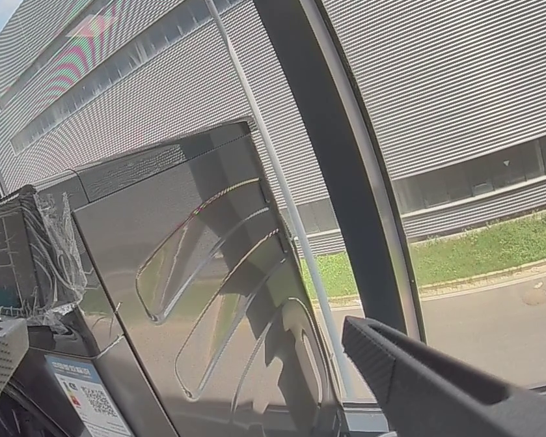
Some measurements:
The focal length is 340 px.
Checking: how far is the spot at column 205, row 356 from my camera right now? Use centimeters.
31.3 cm
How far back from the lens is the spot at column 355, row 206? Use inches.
19.6 in
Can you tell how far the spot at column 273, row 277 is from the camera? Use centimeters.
44.2 cm
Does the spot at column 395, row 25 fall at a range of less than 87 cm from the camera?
yep
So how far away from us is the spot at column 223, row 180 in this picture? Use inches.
14.6 in
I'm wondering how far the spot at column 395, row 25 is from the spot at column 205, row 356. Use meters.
0.545 m
